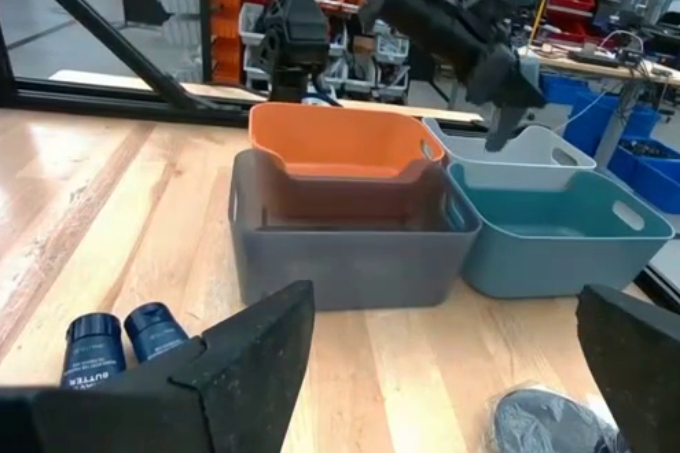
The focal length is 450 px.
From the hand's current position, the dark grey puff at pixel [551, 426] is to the right.
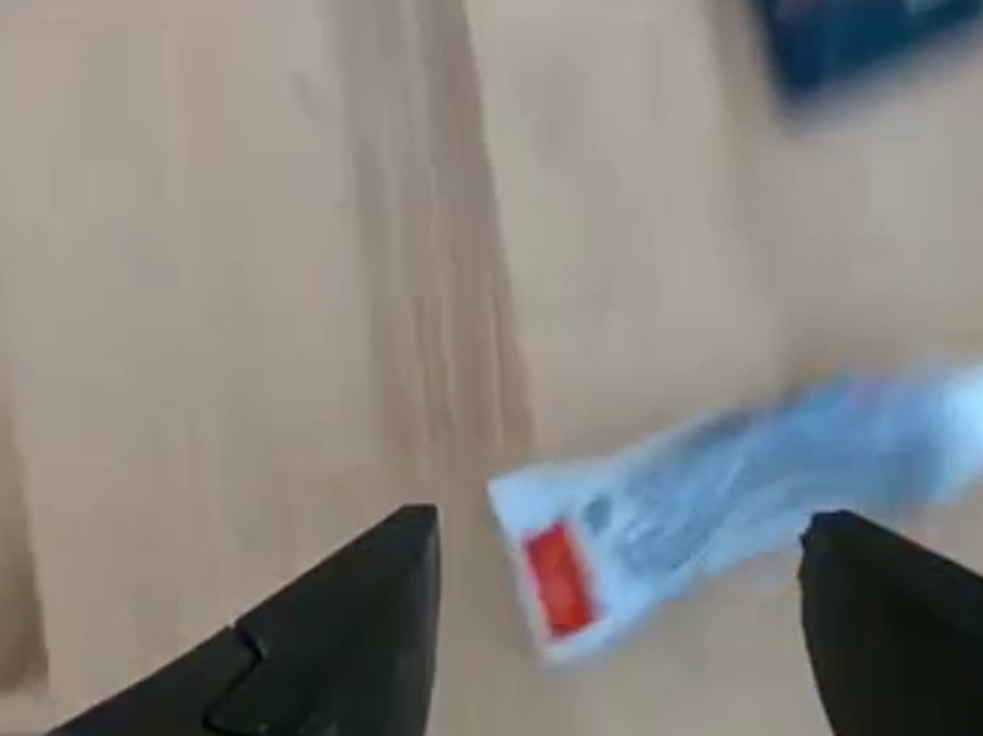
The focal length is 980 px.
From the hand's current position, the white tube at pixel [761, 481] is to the right.
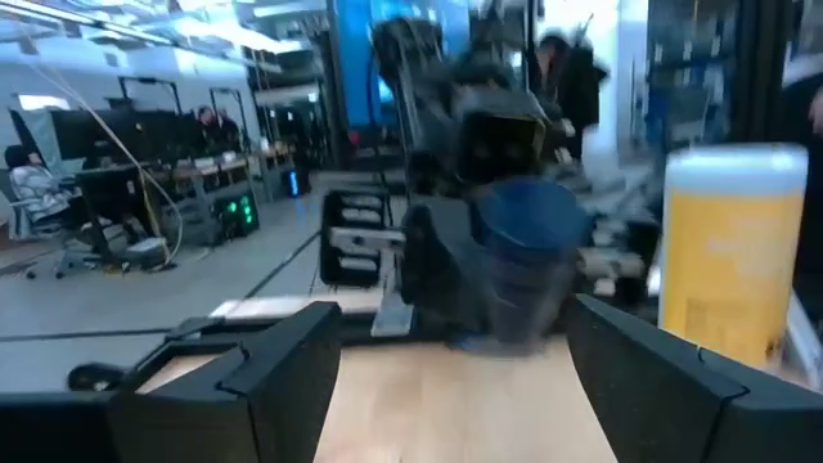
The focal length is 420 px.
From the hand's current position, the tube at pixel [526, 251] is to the right.
